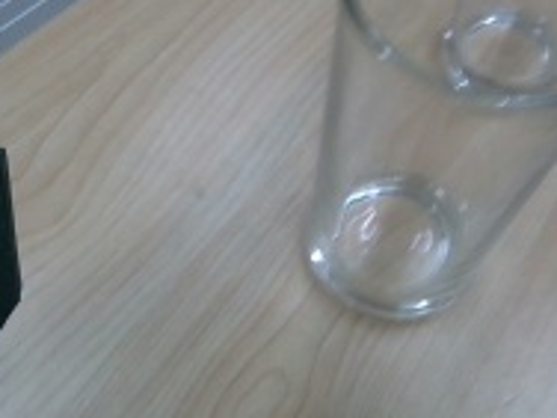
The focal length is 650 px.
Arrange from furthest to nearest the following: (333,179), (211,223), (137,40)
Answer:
(137,40), (211,223), (333,179)

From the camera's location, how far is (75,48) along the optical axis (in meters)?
0.27

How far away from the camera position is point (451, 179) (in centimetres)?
15.2

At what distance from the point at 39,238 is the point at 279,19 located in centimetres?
14.7

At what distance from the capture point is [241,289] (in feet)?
0.72

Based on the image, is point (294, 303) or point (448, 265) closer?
point (448, 265)

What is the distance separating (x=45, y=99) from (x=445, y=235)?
0.17m

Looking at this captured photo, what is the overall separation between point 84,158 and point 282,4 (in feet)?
0.40

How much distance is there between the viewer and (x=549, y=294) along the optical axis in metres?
0.23

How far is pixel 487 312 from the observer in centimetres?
22.1

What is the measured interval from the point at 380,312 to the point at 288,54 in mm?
124

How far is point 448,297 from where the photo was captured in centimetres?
21.6

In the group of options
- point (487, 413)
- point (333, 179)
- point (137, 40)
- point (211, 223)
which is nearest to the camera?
point (333, 179)

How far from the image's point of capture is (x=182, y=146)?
0.815ft

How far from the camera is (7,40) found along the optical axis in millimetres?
273

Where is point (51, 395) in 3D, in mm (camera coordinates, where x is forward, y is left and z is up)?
(195, 68, -56)

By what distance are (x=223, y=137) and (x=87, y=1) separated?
103 millimetres

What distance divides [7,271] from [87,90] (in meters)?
0.18

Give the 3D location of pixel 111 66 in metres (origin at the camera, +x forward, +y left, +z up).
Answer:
(0.269, 0.072, 0.061)

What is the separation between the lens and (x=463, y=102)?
131mm

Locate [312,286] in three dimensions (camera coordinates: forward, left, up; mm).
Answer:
(222, -11, -26)

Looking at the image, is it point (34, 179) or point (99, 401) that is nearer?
point (99, 401)
